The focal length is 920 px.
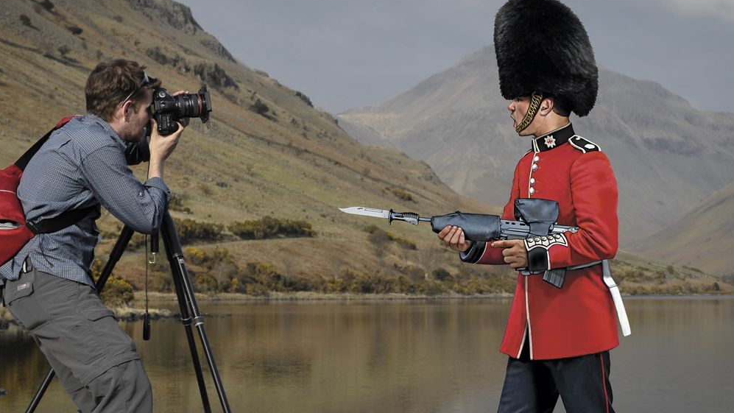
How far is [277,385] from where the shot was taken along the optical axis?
535 inches

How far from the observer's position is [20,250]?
13.7 feet

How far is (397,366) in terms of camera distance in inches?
656

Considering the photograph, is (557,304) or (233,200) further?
(233,200)

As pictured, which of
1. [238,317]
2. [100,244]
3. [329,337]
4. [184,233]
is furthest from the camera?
[184,233]

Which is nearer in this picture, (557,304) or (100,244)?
(557,304)

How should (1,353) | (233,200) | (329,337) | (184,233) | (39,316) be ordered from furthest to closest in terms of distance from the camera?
(233,200) → (184,233) → (329,337) → (1,353) → (39,316)

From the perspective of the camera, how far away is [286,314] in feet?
107

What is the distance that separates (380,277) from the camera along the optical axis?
189ft

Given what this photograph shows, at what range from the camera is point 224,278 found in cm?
4888

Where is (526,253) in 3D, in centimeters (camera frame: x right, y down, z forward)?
(75, 22, 434)

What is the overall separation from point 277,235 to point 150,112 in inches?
2256

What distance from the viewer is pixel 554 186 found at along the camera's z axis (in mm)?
4594

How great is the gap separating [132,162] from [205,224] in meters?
52.7

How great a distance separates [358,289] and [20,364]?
4016 centimetres

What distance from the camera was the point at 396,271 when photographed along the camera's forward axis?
6232cm

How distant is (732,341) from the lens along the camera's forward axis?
24823 mm

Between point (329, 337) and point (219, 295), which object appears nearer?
point (329, 337)

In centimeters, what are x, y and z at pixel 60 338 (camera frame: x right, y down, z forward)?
(-139, 60, 412)

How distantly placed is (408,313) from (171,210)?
29.9 meters

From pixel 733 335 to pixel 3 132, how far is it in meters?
53.5

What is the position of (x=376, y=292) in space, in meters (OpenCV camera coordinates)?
(0.58, 5.27, 55.96)

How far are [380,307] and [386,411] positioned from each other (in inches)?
1171
